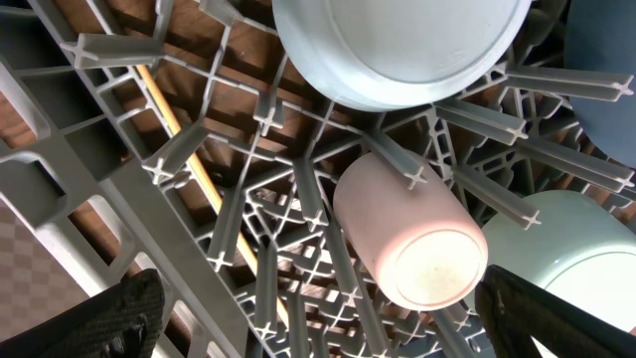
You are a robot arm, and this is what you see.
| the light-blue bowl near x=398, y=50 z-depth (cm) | 13.1 |
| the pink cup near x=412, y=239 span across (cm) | 5.9 |
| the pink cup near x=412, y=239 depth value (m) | 0.150 |
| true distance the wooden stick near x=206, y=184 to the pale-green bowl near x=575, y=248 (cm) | 23.2 |
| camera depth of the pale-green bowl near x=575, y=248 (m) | 0.184 |
